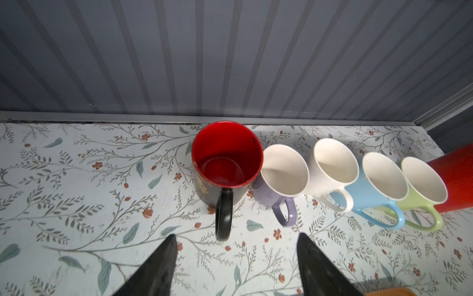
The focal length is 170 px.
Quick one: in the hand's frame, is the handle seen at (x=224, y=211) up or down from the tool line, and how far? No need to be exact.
down: 3 inches
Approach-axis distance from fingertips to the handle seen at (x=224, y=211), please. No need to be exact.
approximately 4 inches
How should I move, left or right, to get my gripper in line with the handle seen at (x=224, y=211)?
left
